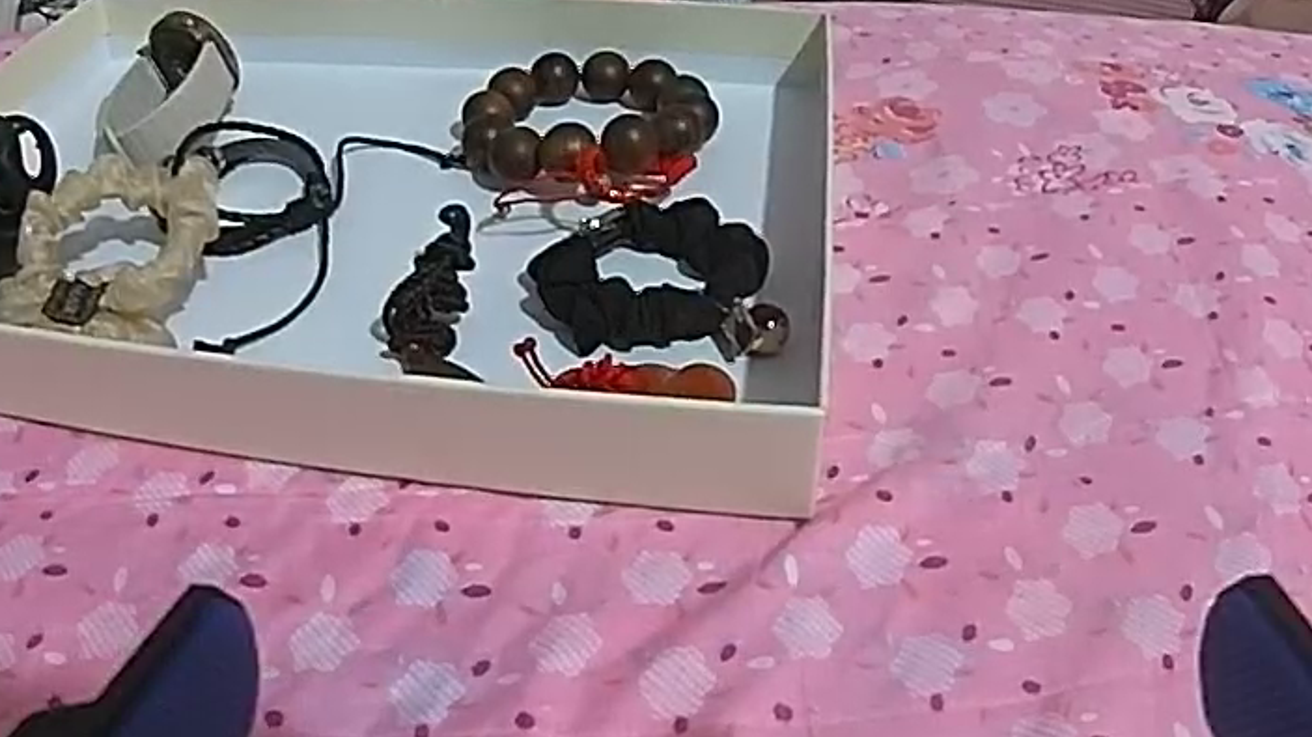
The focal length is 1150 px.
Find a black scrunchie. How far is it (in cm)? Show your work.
Pixel: (600, 308)
Edges: (538, 296), (768, 252)
Size in pixels = sqrt((768 - 538)^2 + (296 - 252)^2) = 234 px
True size ≈ 6.6 cm
Depth = focal length * true size / size in pixels = 1150 * 6.6 / 234 = 32.4 cm
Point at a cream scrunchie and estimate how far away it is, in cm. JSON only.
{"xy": [133, 308], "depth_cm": 29.3}
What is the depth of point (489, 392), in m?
0.25
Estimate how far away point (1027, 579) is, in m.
0.24
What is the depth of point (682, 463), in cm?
25.7
